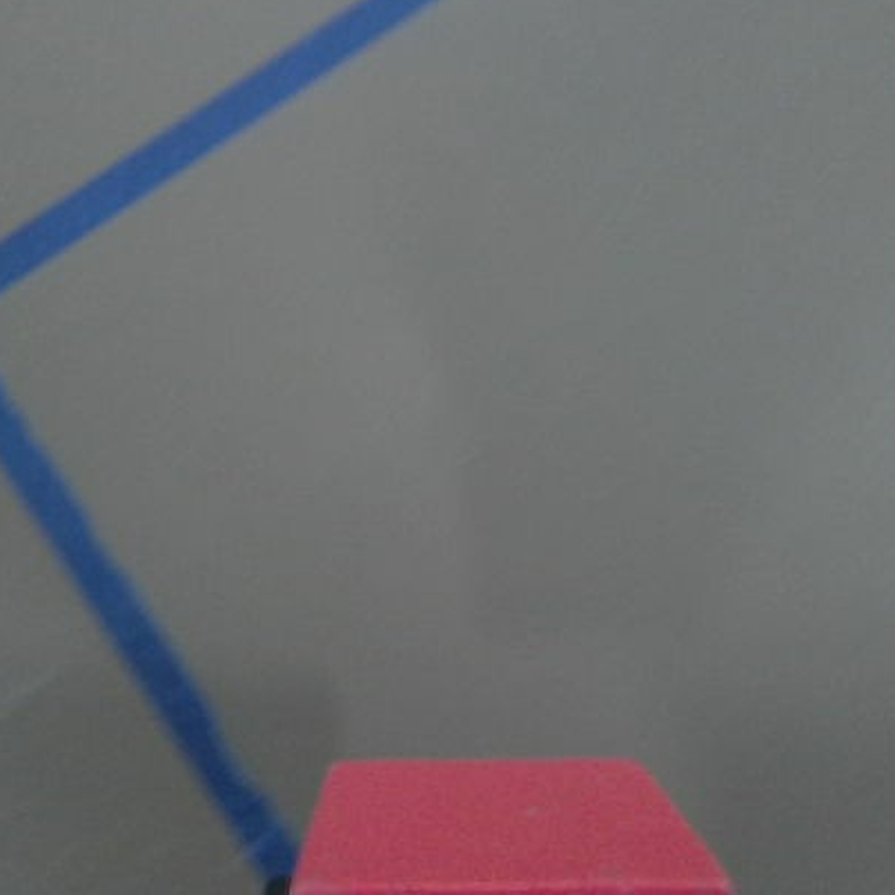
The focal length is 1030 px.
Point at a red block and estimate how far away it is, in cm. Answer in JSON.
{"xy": [586, 827], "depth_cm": 14.6}
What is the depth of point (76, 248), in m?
0.223
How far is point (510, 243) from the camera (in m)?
0.227
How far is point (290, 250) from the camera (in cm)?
22.5
